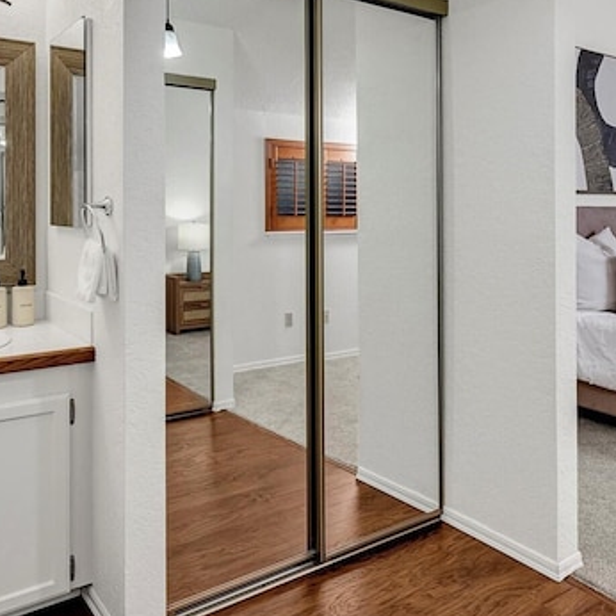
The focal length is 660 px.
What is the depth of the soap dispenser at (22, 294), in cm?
237.7
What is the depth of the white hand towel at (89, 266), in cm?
182.8
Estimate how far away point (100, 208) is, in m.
1.90
